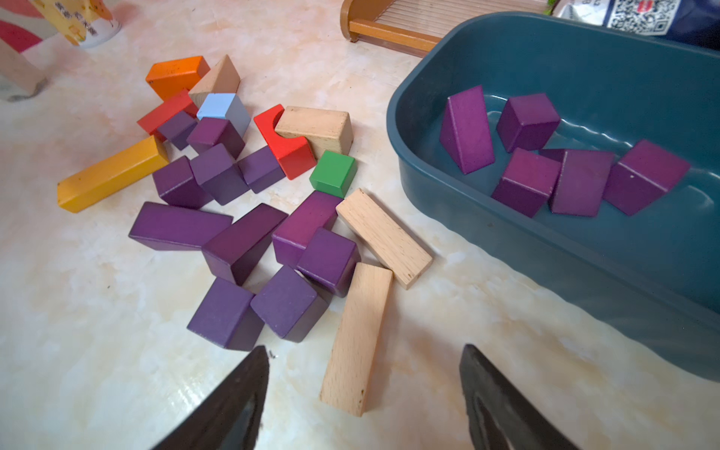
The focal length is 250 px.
Suppose a detector swapped the horizontal pixel positions of the orange block near (171, 77) and the green block near (336, 169), with x growing rightward. Would the x-value it gives the orange block near (171, 77) be too large or too small?
too large

Which way does the orange block near (171, 77) travel if it's shoved inward, toward the photo's middle, left or right?
right

Is the light blue block near (221, 105) lost if only the right half of the frame is kept?
yes

Which of the green block near (336, 169) or the orange block near (171, 77) sits with a smaller gap to the image's lower border?
the green block

If a scanner read the photo column by column starting from the left, which would it reach first: the green block near (336, 169) or the light blue block near (221, 105)?
the light blue block

